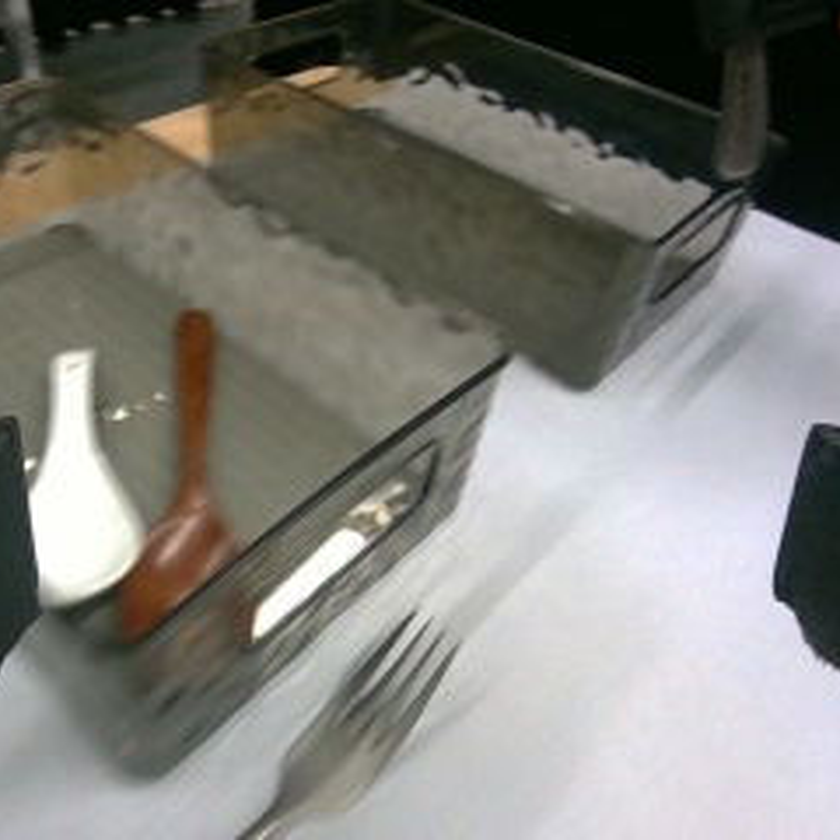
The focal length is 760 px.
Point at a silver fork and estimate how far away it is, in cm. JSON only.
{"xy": [344, 747], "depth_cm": 21.8}
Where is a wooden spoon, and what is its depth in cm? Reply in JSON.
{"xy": [190, 551], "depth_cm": 23.8}
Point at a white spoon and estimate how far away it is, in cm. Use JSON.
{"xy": [89, 523], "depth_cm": 24.6}
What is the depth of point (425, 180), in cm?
33.8
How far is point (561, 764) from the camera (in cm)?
22.1
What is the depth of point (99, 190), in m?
0.36
